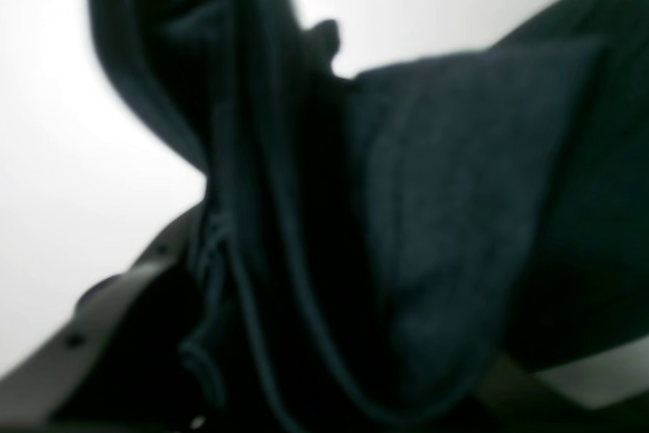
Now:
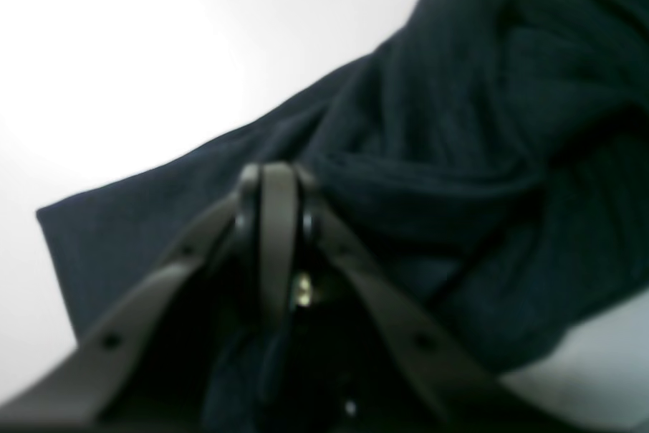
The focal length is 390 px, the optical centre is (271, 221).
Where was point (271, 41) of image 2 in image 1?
out of view
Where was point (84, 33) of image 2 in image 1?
out of view
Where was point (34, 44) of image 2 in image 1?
out of view
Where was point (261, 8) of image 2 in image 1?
out of view
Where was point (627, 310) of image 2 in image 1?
out of view
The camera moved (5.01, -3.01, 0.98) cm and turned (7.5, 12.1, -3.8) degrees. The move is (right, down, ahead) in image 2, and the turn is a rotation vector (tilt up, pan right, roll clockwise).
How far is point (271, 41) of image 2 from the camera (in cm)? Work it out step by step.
Same point in image 1: out of view, so can't triangulate
Estimated depth ≈ 15.8 cm
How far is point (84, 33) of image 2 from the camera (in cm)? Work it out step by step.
Same point in image 1: out of view, so can't triangulate
Estimated depth ≈ 16.2 cm
